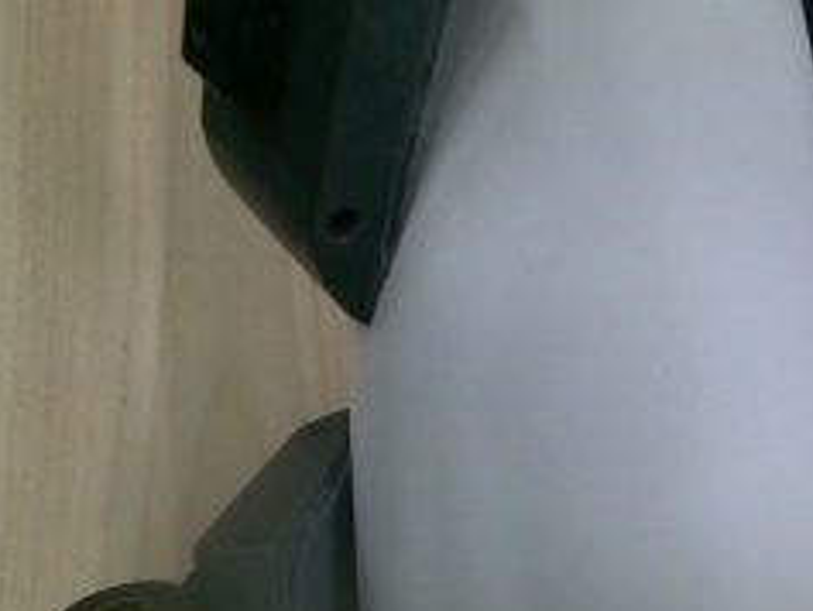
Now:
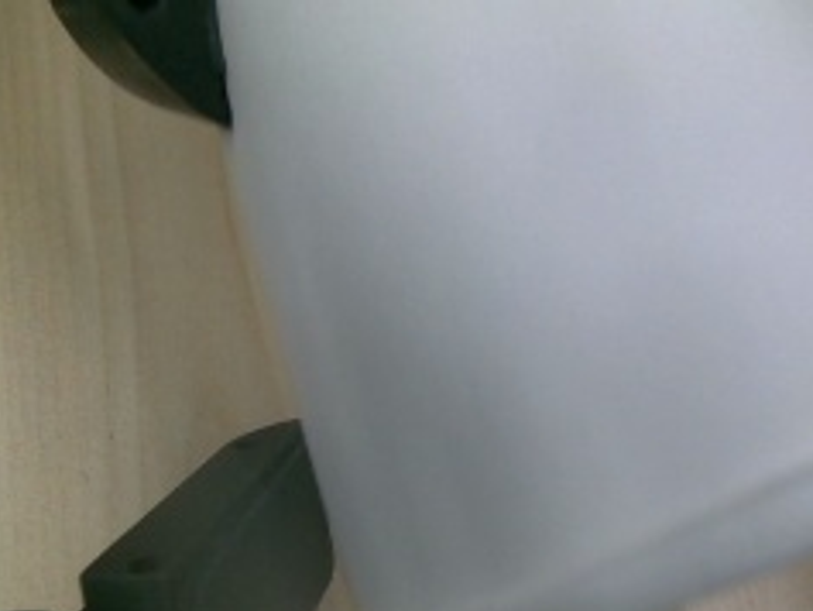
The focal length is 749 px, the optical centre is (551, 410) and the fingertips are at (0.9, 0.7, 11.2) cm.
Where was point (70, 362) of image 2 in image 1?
[88, 311]
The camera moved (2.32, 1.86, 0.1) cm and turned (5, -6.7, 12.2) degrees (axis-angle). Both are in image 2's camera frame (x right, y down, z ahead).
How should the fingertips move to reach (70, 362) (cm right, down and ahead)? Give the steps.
In image 1: (88, 311)
Lens distortion: small
With the camera's turn undone = (88, 311) rotated by (-5, 6.7, -12.2) degrees = (199, 465)
Shift in x = 199 - 70 = 129 px
Pixels from centre = 199 - 551 = -352 px
Depth = (focal length * move right - pixels from centre * move ahead) / shift = (749 * 2.32 - (-352) * 0.1) / 129 = (1737.68 - (-35.2)) / 129 = 1772.88 / 129 = 13.7 cm
Right of the camera = (x - centre x) * depth / focal length = (70 - 551) * 13.7 / 749 = -8.8 cm
Down from the camera = (y - centre y) * depth / focal length = (362 - 410) * 13.7 / 749 = -0.9 cm
From the fingertips = (right, down, depth) - fingertips = (-8.8, -0.9, 13.7) - (0.9, 0.7, 11.2) = (-9.7, -1.6, 2.5) cm
Between the fingers? no
